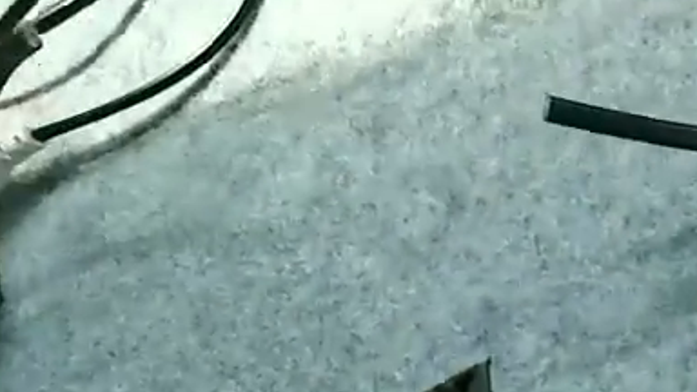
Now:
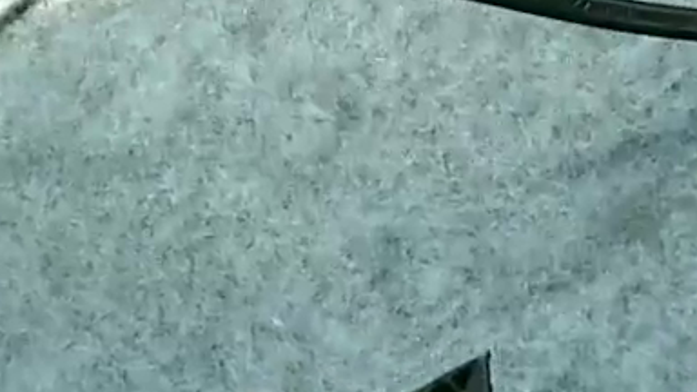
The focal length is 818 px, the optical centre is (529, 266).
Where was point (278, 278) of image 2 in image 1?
[397, 337]
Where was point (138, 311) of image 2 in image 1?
[276, 363]
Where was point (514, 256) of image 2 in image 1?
[594, 323]
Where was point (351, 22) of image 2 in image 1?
[457, 128]
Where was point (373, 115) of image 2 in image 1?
[476, 204]
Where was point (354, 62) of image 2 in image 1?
[461, 161]
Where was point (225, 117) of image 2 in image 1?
[352, 202]
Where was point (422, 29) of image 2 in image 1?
[516, 135]
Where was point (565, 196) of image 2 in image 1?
[635, 274]
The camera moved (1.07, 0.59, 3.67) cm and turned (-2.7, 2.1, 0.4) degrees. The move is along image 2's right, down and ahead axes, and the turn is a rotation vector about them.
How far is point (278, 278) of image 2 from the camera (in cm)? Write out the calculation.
In image 1: (397, 337)
Lens distortion: small
Corrected for the turn = (397, 337) rotated by (2.7, -2.1, -0.4) degrees = (367, 300)
Disparity in x = 367 - 278 = 89 px
Pixels from centre = 367 - 529 = -162 px
Depth = (focal length * move right - pixels from centre * move ahead) / disparity = (818 * 1.07 - (-162) * 3.67) / 89 = (875.26 - (-594.54)) / 89 = 1469.8 / 89 = 16.5 cm
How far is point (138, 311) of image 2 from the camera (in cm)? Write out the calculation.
In image 1: (276, 363)
Lens distortion: small
Corrected for the turn = (276, 363) rotated by (2.7, -2.1, -0.4) degrees = (245, 327)
Disparity in x = 245 - 138 = 107 px
Pixels from centre = 245 - 529 = -284 px
Depth = (focal length * move right - pixels from centre * move ahead) / disparity = (818 * 1.07 - (-284) * 3.67) / 107 = (875.26 - (-1042.28)) / 107 = 1917.54 / 107 = 17.9 cm
